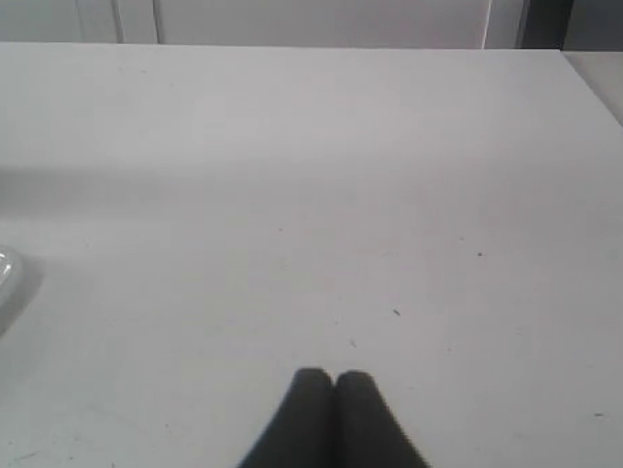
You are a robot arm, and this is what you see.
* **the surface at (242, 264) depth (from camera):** 408 mm
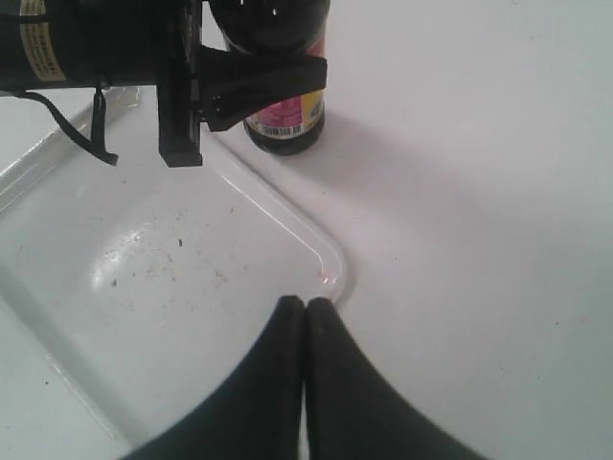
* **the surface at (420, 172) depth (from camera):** 374 mm
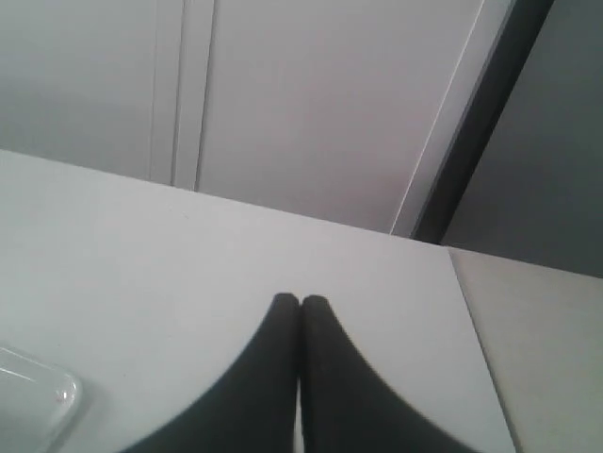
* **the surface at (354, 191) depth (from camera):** 1132 mm
